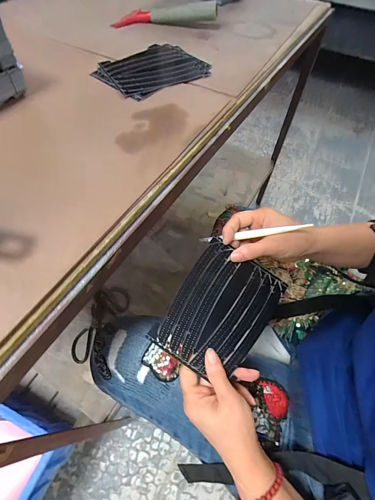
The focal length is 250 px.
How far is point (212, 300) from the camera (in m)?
0.322
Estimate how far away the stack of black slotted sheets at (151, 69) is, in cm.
44.5
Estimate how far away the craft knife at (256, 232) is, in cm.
33.4
